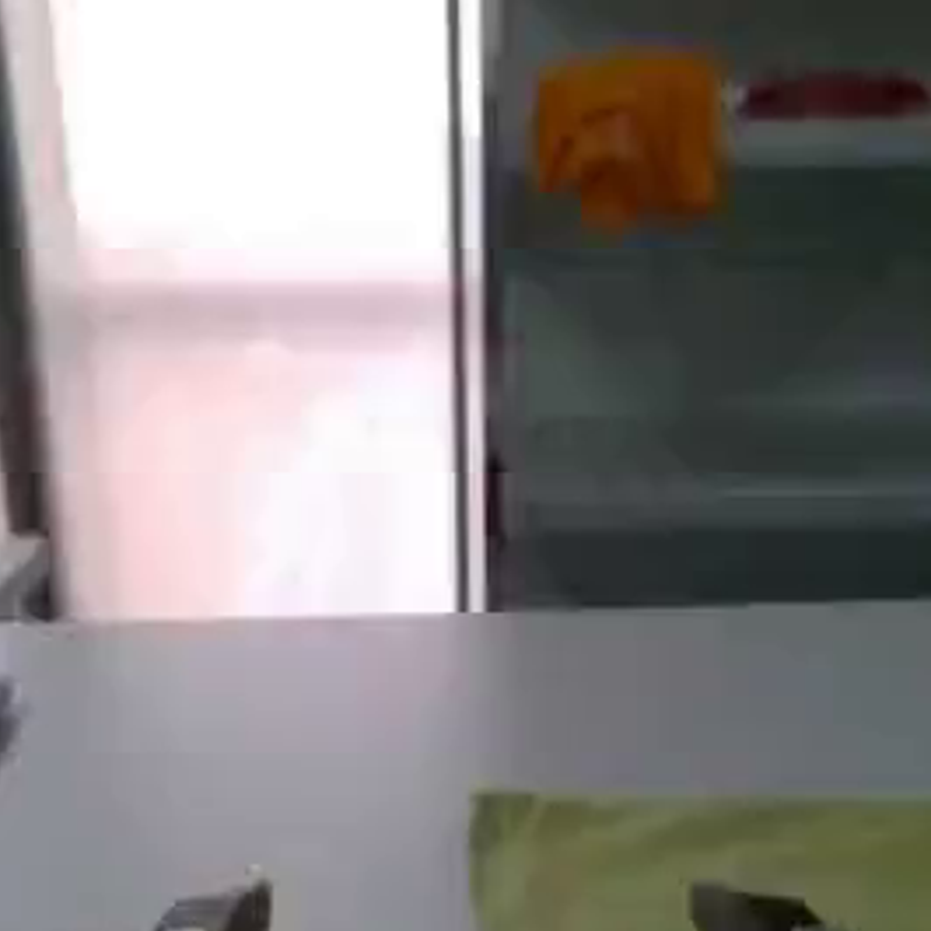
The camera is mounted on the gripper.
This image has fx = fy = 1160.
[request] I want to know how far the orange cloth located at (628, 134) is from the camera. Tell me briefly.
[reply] 109.1 centimetres from the camera.
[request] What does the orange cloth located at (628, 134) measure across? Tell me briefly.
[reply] Somewhere near 17.8 centimetres.
